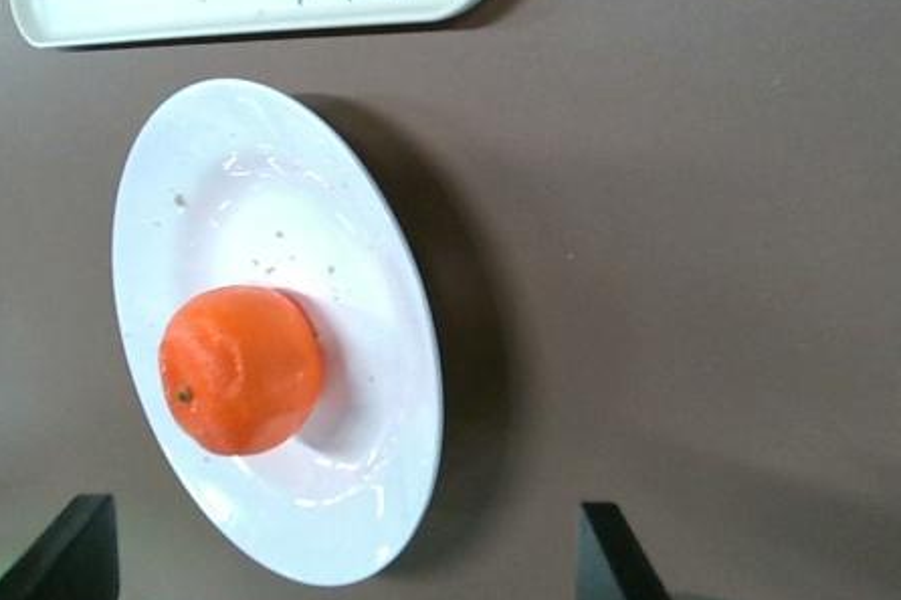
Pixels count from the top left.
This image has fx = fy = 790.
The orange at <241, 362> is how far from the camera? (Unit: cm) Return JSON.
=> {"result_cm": 32.1}
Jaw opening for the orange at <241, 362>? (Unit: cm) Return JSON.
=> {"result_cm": 6.9}
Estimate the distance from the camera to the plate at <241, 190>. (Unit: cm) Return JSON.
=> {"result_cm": 37.1}
